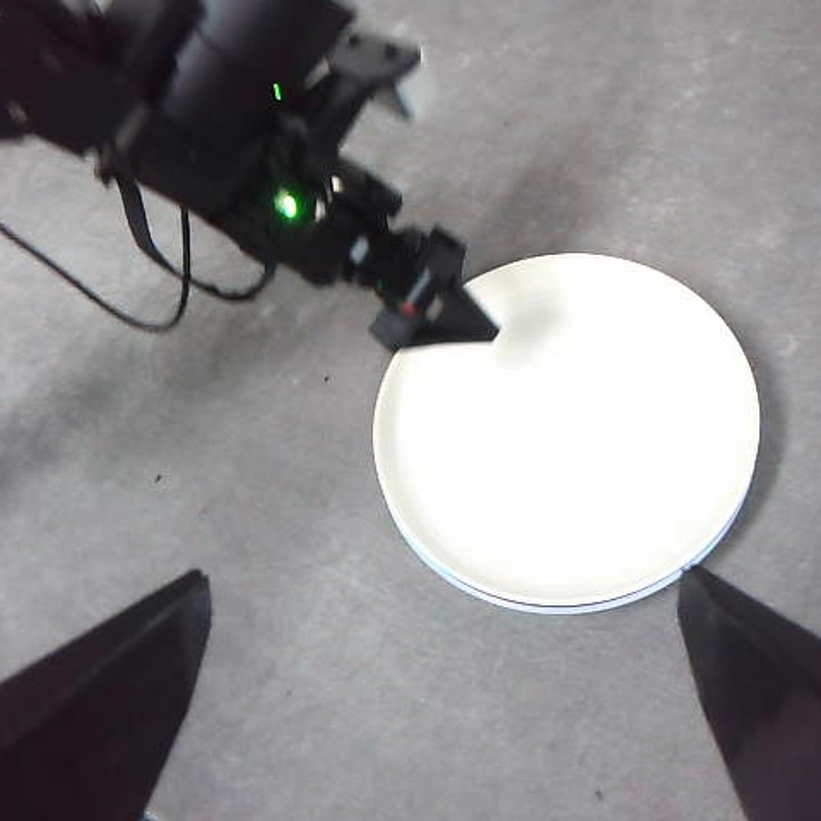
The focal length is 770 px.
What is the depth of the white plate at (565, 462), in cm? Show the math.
Real size ≈ 20.7 cm
Edges: (433, 569), (705, 303)
Apparent size = sqrt((705 - 433)^2 + (569 - 303)^2) = 380 px
Depth = focal length * real size / apparent size = 770 * 20.7 / 380 = 41.9 cm
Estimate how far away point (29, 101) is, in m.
0.29
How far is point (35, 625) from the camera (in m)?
0.45
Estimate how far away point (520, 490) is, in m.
0.42
